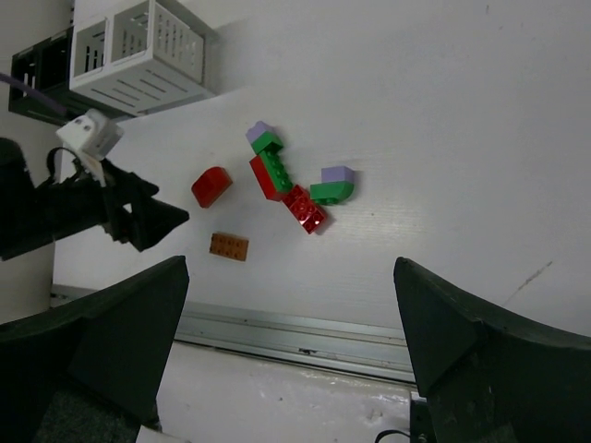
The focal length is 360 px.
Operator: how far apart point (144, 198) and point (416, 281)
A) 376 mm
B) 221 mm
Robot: A)
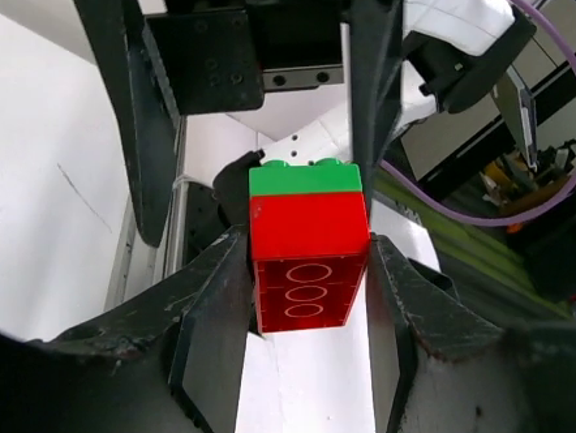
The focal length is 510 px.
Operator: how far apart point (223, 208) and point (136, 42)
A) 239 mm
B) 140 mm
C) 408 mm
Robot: C)
